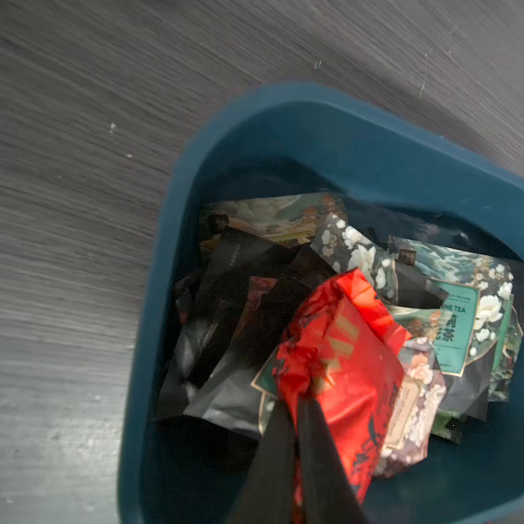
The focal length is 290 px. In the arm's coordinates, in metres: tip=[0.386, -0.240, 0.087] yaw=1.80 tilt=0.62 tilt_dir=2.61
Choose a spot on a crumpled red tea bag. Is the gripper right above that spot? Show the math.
Crumpled red tea bag: at (345, 354)
Where the gripper would land: (271, 398)
Offset right in the picture ≈ 0.014 m
Offset up in the picture ≈ 0.021 m
Picture right, in the arm's axes = (cos(yaw), sin(yaw)) = (cos(1.80), sin(1.80)) = (-0.227, 0.974)
Picture up, in the arm's axes = (-sin(yaw), cos(yaw)) = (-0.974, -0.227)
Move = offset right × picture right + offset up × picture up = 0.014 × (-0.227, 0.974) + 0.021 × (-0.974, -0.227) = (-0.024, 0.009) m
New position = tip + move = (0.386, -0.240) + (-0.024, 0.009) = (0.362, -0.231) m
Distance to move = √((-0.024)² + 0.009²) = 0.026 m
Lined up (within 0.02 m)? 0.026 ≥ 0.02, so no
